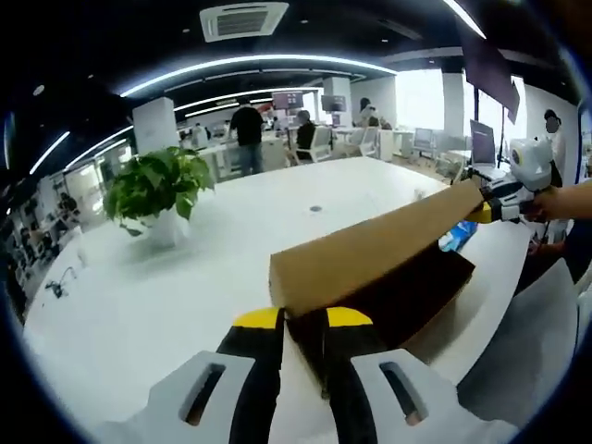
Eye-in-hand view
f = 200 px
**Question:** Depth of the potted plant near x=153, y=190 from the viewer? Give it in metres.
**Answer:** 0.37

**Question:** Depth of the spot at x=314, y=295 from the viewer? Give it in metres.
**Answer:** 0.10

**Question:** Depth of the spot at x=217, y=116 from the viewer? Give it in metres.
**Answer:** 5.41

**Question:** Depth of the spot at x=294, y=352 from the viewer? Give it in metres.
**Answer:** 0.24

**Question:** Depth of the spot at x=289, y=157 from the viewer? Give it in metres.
**Answer:** 3.20

**Question:** Depth of the spot at x=376, y=141 from the viewer? Give it in metres.
**Answer:** 3.34

